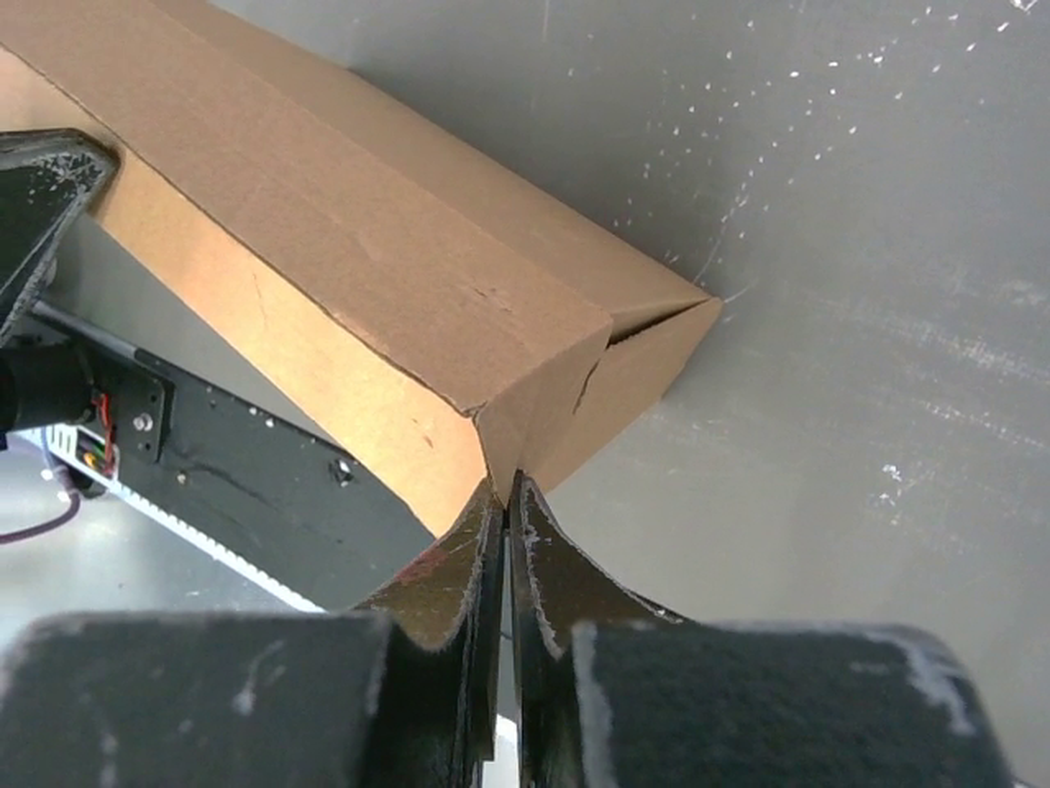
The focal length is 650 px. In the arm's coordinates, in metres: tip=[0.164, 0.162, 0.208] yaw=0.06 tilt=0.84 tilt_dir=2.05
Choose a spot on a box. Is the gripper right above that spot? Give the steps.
Box: at (465, 329)
Where the gripper would land: (674, 395)
Offset right in the picture ≈ -0.015 m
Offset up in the picture ≈ 0.036 m
Picture right, in the arm's axes = (cos(yaw), sin(yaw)) = (cos(0.06), sin(0.06)) = (0.998, 0.060)
Picture up, in the arm's axes = (-sin(yaw), cos(yaw)) = (-0.060, 0.998)
Move = offset right × picture right + offset up × picture up = -0.015 × (0.998, 0.060) + 0.036 × (-0.060, 0.998) = (-0.017, 0.035) m
Target = tip + move = (0.164, 0.162) + (-0.017, 0.035) = (0.147, 0.197) m
Distance to move = √((-0.017)² + 0.035²) = 0.039 m
Lined up (within 0.02 m)? 0.039 ≥ 0.02, so no
